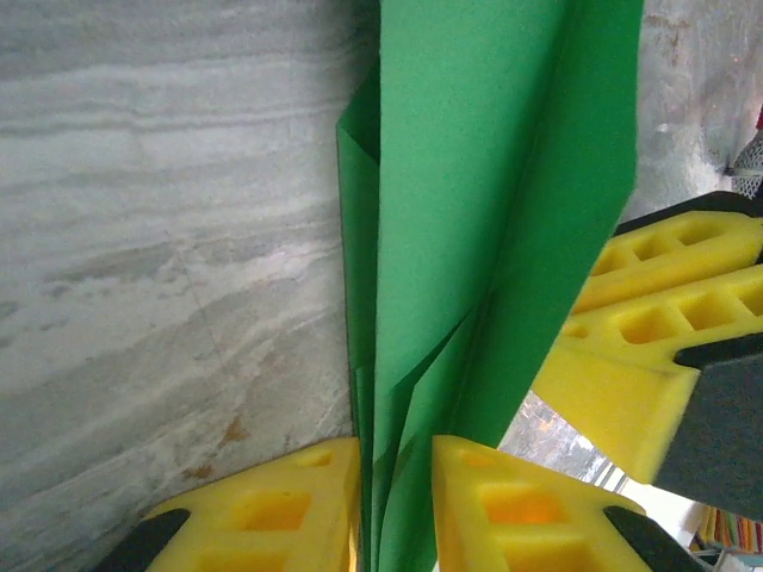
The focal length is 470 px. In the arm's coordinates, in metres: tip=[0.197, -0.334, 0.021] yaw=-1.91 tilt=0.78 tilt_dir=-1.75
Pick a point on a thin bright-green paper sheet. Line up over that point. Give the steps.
Thin bright-green paper sheet: at (489, 134)
Where the gripper would land: (392, 461)
Gap right in the image ≈ 0.018 m
Gap up in the image ≈ 0.063 m
Image right, in the arm's axes = (cos(yaw), sin(yaw)) = (cos(-1.91), sin(-1.91)) = (-0.333, -0.943)
Image up, in the arm's axes = (-sin(yaw), cos(yaw)) = (0.943, -0.333)
Move = gap right * image right + gap up * image up = 0.018 * (-0.333, -0.943) + 0.063 * (0.943, -0.333) = (0.053, -0.038) m
New position = tip + move = (0.197, -0.334) + (0.053, -0.038) = (0.250, -0.372) m
Distance to move = sqrt(0.053^2 + (-0.038)^2) = 0.065 m
Already lined up (within 0.02 m)? 0.065 >= 0.02, so no
